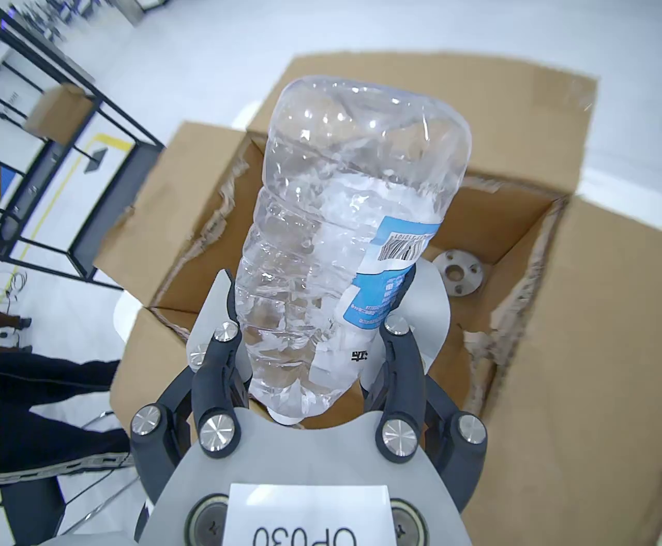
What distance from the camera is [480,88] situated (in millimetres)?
190

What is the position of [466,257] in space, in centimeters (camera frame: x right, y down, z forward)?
(18.2, -0.9, 29.7)

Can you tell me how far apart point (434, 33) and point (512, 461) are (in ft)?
6.016

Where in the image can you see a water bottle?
(342, 222)

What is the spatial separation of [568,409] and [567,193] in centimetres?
13.6

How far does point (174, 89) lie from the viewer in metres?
2.079

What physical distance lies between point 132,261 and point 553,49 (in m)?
1.775

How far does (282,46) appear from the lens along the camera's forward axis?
1.699 metres

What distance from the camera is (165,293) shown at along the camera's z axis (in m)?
0.269

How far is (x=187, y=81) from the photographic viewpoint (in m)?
2.069

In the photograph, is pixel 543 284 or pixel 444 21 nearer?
pixel 543 284

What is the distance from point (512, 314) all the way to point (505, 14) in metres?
1.848

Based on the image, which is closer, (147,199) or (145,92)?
(147,199)

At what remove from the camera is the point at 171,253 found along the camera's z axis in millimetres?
270

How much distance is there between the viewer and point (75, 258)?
119.4cm

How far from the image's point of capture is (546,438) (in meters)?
0.130

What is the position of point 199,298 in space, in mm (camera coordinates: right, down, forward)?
(-147, 41, 306)

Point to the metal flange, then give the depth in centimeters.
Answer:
(457,272), 30.6 centimeters

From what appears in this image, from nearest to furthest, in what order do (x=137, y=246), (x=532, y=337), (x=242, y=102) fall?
1. (x=532, y=337)
2. (x=137, y=246)
3. (x=242, y=102)
